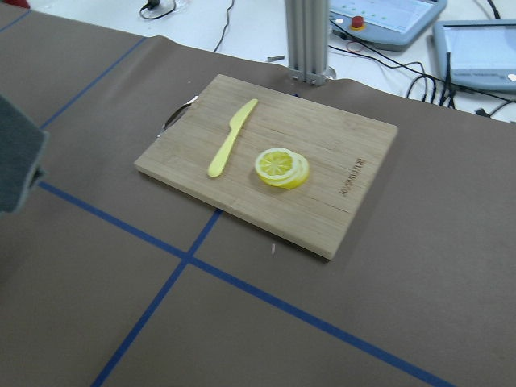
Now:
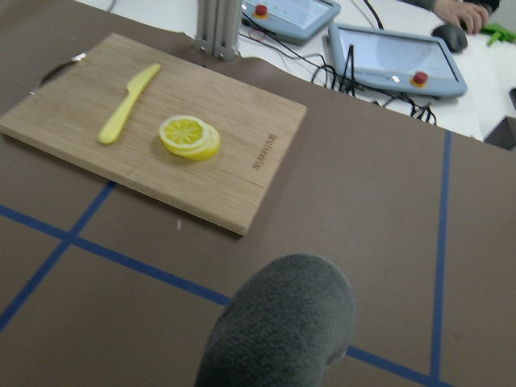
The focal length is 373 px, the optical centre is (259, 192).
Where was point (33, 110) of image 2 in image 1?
[159, 151]
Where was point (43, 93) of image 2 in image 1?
[166, 136]
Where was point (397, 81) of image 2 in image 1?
[514, 80]
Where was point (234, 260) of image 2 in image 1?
[321, 282]
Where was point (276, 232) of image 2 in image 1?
[362, 256]
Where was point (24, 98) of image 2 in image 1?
[153, 142]
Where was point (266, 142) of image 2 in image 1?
[354, 167]
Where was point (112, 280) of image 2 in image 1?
[219, 295]
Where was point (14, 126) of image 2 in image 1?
[146, 166]
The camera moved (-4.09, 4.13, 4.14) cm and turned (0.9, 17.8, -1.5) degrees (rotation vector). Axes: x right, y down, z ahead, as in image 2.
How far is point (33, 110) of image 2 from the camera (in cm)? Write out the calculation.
Match in image 1: (159, 151)
Lens distortion: small
Corrected for the turn = (159, 151) rotated by (-0.9, -17.8, 1.5) degrees = (20, 147)
Disparity in y = 147 - 110 = 37 px
Pixels from centre = 147 - 192 = -45 px
Depth = (focal length * move down - pixels from centre * move ahead) / disparity = (373 * 4.13 - (-45) * 4.14) / 37 = (1540.49 - (-186.3)) / 37 = 1726.79 / 37 = 46.7 cm
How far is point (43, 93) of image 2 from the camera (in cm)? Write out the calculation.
Match in image 1: (166, 136)
Lens distortion: small
Corrected for the turn = (166, 136) rotated by (-0.9, -17.8, 1.5) degrees = (30, 130)
Disparity in y = 130 - 93 = 37 px
Pixels from centre = 130 - 192 = -62 px
Depth = (focal length * move down - pixels from centre * move ahead) / disparity = (373 * 4.13 - (-62) * 4.14) / 37 = (1540.49 - (-256.68)) / 37 = 1797.17 / 37 = 48.6 cm
